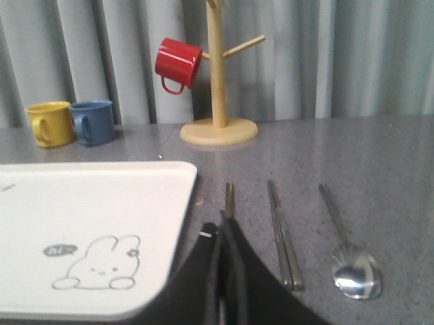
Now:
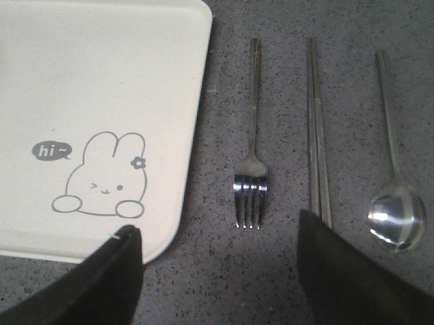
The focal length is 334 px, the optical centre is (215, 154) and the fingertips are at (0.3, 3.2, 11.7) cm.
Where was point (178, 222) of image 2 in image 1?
[162, 289]
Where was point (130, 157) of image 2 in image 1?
[126, 249]
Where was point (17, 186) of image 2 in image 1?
[24, 274]
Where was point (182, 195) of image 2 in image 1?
[168, 271]
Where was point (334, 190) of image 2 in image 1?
[301, 262]
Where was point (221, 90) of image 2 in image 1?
[204, 209]
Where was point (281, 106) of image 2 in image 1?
[251, 215]
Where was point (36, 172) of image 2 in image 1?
[43, 264]
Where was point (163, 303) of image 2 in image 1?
out of view
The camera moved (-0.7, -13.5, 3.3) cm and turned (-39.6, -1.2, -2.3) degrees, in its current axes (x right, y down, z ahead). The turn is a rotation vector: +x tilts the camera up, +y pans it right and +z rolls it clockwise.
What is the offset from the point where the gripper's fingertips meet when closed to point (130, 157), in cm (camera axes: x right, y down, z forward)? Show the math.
Match in image 1: (126, 249)
Lens distortion: small
With the camera's turn undone = (126, 249) rotated by (39.6, 1.2, 2.3) degrees = (130, 3)
Disparity in y = 3 - 157 = -154 px
Pixels from centre = 3 - 154 = -151 px
Depth = (focal length * move down - pixels from centre * move ahead) / disparity = (334 * (-13.5) - (-151) * 3.3) / (-154) = (-4509 - (-498.3)) / (-154) = -4010.7 / (-154) = 26.0 cm
Right of the camera = (x - centre x) * depth / focal length = (130 - 215) * 26.0 / 334 = -6.6 cm
Down from the camera = (y - centre y) * depth / focal length = (157 - 154) * 26.0 / 334 = 0.2 cm
From the fingertips = (right, down, depth) - fingertips = (-6.6, 0.2, 26.0) - (0.3, 3.2, 11.7) = (-6.9, -3.0, 14.3) cm
Would the fingertips close on that exact spot? no
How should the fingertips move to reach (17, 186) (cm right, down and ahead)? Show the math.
Match in image 1: (24, 274)
Lens distortion: small
With the camera's turn undone = (24, 274) rotated by (39.6, 1.2, 2.3) degrees = (32, 26)
Disparity in y = 26 - 186 = -160 px
Pixels from centre = 26 - 154 = -128 px
Depth = (focal length * move down - pixels from centre * move ahead) / disparity = (334 * (-13.5) - (-128) * 3.3) / (-160) = (-4509 - (-422.4)) / (-160) = -4086.6 / (-160) = 25.5 cm
Right of the camera ~ -14.9 cm
Down from the camera ~ 2.4 cm
From the fingertips = (right, down, depth) - fingertips = (-14.9, 2.4, 25.5) - (0.3, 3.2, 11.7) = (-15.2, -0.8, 13.8) cm
Would the fingertips close on that exact spot? no
